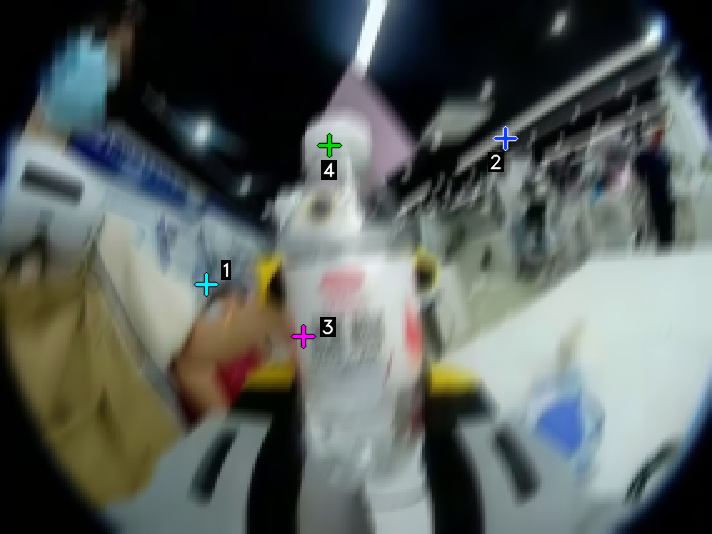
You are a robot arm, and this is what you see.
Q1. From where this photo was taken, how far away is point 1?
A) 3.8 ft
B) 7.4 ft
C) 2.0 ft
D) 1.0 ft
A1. B

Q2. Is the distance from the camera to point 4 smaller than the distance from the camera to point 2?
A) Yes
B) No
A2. A

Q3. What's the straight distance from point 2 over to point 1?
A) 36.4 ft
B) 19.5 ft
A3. B

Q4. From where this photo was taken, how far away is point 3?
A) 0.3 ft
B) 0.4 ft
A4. A

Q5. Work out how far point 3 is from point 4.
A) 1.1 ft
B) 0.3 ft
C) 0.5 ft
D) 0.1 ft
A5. B

